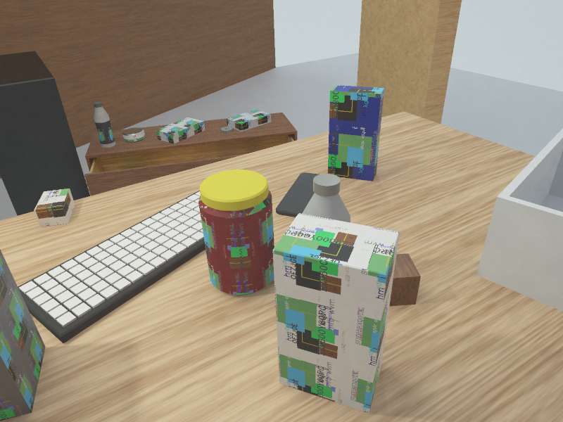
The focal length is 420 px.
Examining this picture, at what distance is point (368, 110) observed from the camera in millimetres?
740

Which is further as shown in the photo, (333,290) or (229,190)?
(229,190)

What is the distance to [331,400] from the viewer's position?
0.414 m

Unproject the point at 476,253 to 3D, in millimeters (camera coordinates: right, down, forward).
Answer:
(278, 61, 607)

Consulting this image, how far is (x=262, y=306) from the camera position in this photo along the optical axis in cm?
52.9

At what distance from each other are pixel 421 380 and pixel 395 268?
5.22 inches

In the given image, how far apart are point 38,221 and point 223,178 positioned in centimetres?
37.5

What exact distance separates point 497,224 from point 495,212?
0.055 feet

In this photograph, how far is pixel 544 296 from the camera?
51.4cm

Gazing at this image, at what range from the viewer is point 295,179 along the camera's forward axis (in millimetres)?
822

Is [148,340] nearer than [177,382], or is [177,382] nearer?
[177,382]

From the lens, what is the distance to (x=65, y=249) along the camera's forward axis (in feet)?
2.123

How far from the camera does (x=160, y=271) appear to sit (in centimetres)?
57.3

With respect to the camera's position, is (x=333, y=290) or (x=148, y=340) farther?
(x=148, y=340)

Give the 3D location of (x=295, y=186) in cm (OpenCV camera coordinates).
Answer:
(2.6, -4.5, 78.0)

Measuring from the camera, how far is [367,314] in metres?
0.340

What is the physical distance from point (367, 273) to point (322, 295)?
0.047 m

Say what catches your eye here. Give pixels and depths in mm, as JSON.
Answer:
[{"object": "box", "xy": [333, 307], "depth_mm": 351}, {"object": "jar", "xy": [238, 231], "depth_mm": 490}]
